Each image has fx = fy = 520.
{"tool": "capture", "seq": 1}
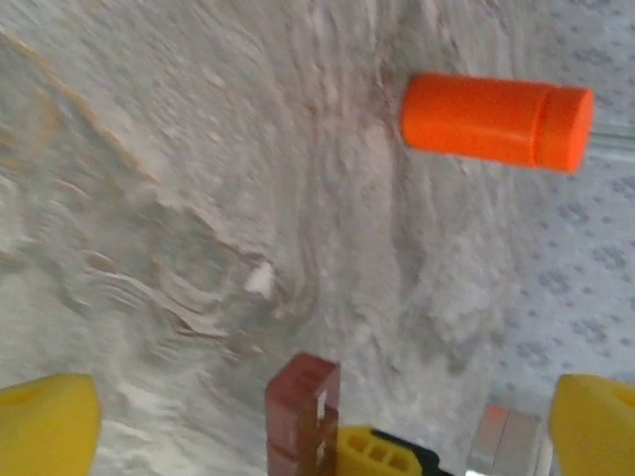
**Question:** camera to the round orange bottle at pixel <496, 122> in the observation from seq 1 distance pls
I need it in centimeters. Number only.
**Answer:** 30.8

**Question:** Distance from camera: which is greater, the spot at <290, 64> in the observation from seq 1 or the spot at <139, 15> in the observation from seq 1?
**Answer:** spot at <290, 64> in the observation from seq 1

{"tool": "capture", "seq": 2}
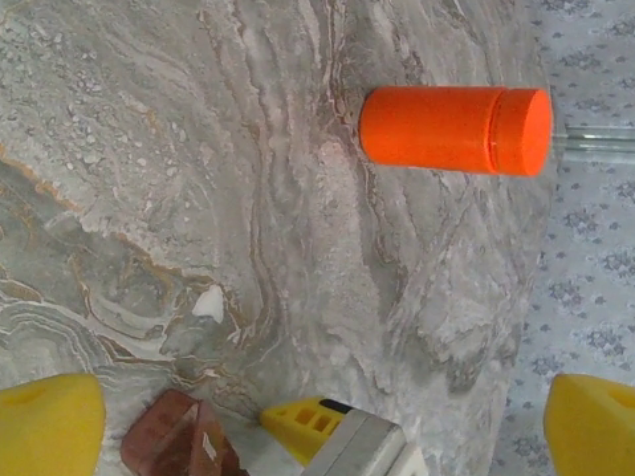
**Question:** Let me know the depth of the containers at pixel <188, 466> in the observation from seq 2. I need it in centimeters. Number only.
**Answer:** 22.6

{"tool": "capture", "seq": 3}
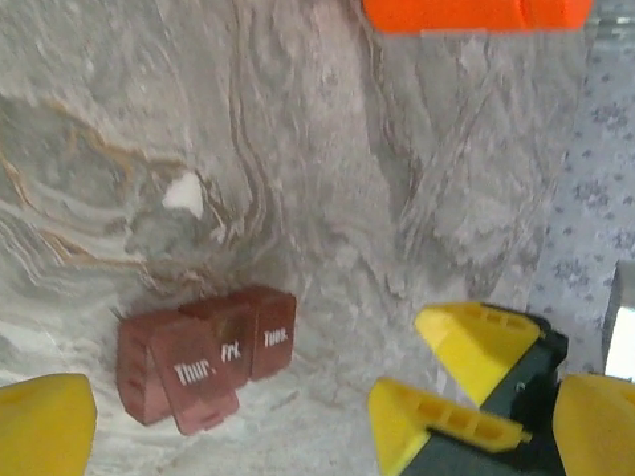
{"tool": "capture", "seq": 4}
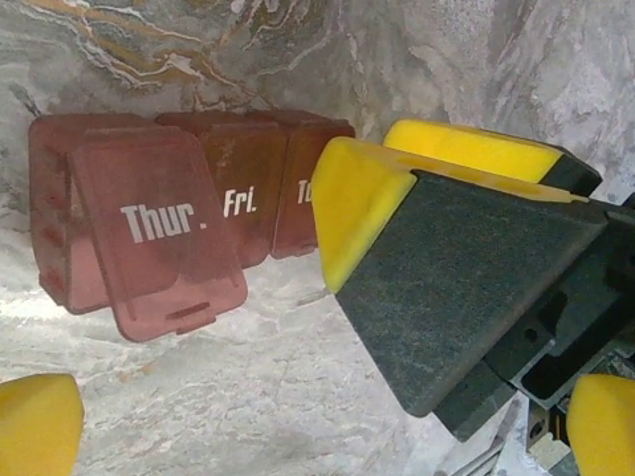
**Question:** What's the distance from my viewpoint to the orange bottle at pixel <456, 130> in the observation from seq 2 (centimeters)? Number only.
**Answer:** 30.1

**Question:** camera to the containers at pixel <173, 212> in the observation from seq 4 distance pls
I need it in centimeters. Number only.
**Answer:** 10.0

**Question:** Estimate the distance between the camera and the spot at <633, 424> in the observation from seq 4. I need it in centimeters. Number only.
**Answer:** 7.9

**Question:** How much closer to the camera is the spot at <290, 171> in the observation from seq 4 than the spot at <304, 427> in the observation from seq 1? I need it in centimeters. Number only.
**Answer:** 9.1

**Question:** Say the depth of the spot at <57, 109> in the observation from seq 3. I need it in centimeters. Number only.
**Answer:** 17.0

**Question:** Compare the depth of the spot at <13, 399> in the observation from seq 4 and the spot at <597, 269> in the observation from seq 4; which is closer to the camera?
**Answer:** spot at <13, 399> in the observation from seq 4

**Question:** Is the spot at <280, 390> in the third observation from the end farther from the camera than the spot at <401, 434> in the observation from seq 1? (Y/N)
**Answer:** N

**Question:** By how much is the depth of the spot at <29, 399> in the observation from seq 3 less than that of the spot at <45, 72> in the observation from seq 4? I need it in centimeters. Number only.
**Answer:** 2.6

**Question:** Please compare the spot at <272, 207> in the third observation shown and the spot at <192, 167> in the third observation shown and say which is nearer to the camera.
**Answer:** spot at <192, 167> in the third observation shown

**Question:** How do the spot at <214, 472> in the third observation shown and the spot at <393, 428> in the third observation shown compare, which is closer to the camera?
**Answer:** spot at <393, 428> in the third observation shown

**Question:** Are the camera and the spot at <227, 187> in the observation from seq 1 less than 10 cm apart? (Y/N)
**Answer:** N

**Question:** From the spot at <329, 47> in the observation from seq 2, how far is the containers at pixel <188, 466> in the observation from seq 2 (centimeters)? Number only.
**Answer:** 23.5

